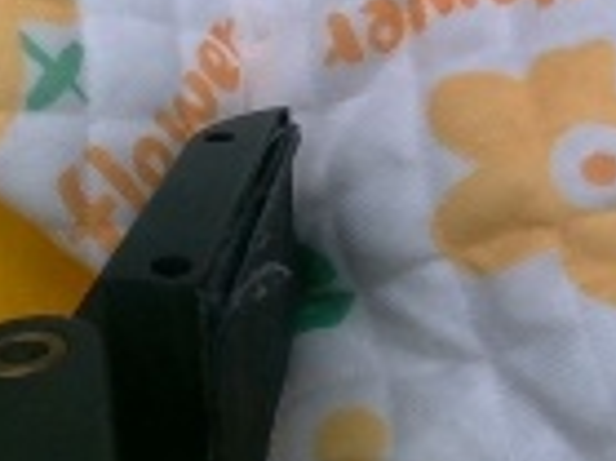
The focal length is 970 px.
Question: Is the spot at pixel 192,15 more remote from the camera than the spot at pixel 560,410?
Answer: yes

Question: Between the spot at pixel 529,108 and the spot at pixel 6,170, how far is it? No need to be exact.
Answer: 5 centimetres

Question: From the camera, how far is the spot at pixel 529,108? No need to be exact.
Answer: 9 centimetres

Question: How much distance separates the camera from the spot at pixel 520,192? No need to be exact.
Answer: 8 centimetres

Question: Please compute the straight-line distance between the spot at pixel 560,410 and the spot at pixel 520,192. No need to be exact.
Answer: 2 centimetres

Question: How far does the spot at pixel 6,170 lie from the point of view of this shot? No need to be exact.
Answer: 9 centimetres

Question: Taking depth into account, what's the distance between the spot at pixel 467,387 and the spot at pixel 192,15? No need to be exact.
Answer: 5 centimetres

Question: The spot at pixel 59,241 is how far from the camera? No need to be exact.
Answer: 10 centimetres

